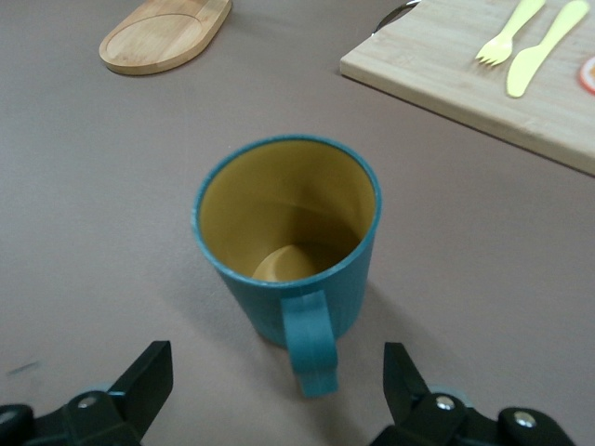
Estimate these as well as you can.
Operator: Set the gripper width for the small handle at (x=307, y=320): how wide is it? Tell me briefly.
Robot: To grasp the small handle at (x=307, y=320), the gripper must open about 0.017 meters.
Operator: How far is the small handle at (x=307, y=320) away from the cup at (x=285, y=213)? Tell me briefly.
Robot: The distance of the small handle at (x=307, y=320) from the cup at (x=285, y=213) is about 0.097 meters.
